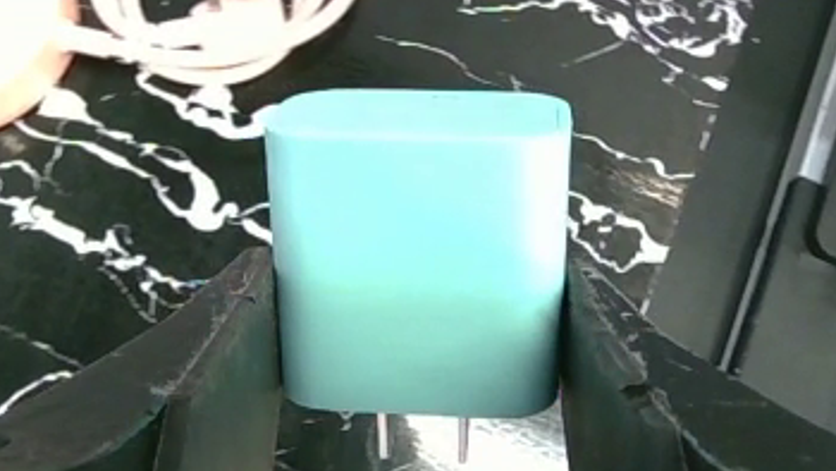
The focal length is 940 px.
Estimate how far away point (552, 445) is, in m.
0.36
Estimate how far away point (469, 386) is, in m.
0.13
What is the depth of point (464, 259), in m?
0.13
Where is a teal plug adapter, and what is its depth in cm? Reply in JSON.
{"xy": [416, 202], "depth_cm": 12.4}
